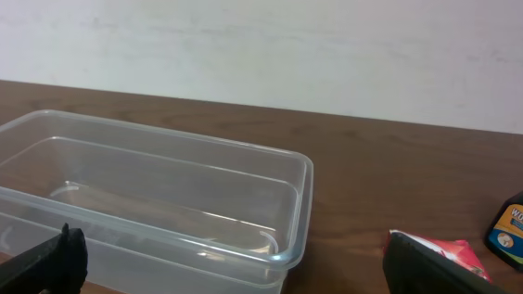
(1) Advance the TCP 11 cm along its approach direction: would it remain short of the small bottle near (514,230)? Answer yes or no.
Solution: Yes.
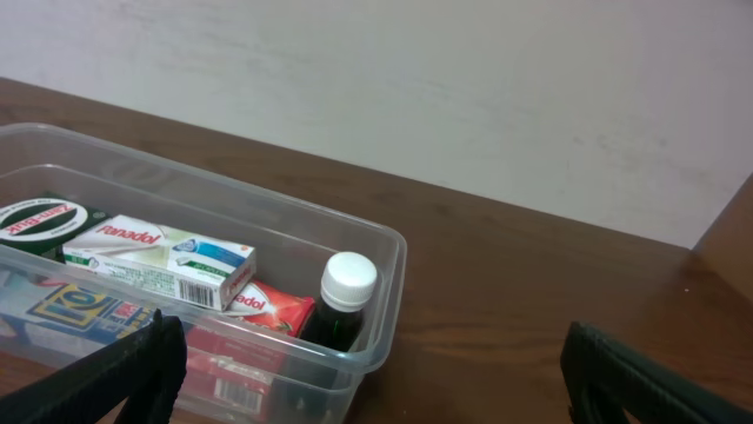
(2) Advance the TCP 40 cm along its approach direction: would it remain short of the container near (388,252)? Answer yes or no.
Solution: No.
